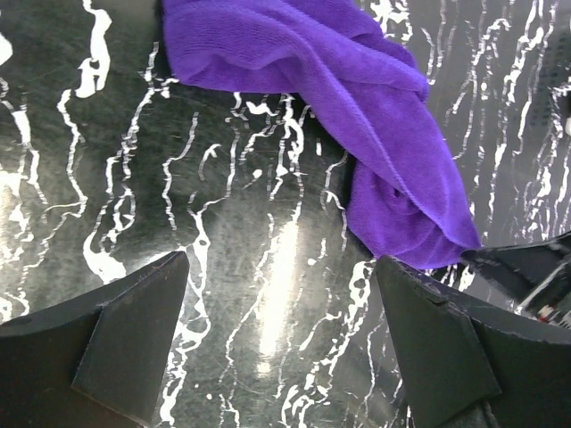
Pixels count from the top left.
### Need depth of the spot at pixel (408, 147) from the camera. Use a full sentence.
The range from the camera to the spot at pixel (408, 147) is 28.6 cm.

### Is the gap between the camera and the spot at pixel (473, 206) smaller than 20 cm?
no

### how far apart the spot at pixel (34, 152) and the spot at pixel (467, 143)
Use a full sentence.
The distance of the spot at pixel (34, 152) from the spot at pixel (467, 143) is about 39.8 cm.

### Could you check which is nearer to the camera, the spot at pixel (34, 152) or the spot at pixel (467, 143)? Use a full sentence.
Comparing how far the spot at pixel (34, 152) and the spot at pixel (467, 143) are from the camera, the nearer is the spot at pixel (34, 152).

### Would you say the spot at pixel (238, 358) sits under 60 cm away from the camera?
yes

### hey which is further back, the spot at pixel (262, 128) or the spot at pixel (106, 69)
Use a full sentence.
Of the spot at pixel (262, 128) and the spot at pixel (106, 69), the one sitting further away is the spot at pixel (262, 128).

